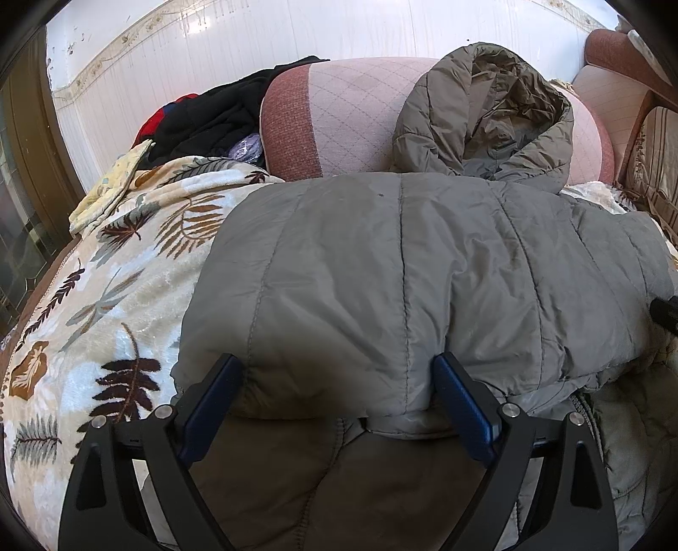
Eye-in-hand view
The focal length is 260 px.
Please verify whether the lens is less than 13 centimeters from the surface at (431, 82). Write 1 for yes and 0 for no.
0

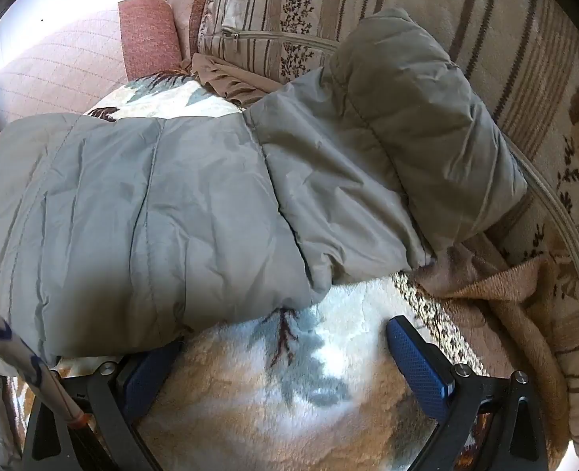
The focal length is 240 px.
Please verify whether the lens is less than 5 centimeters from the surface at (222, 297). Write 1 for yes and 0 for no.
0

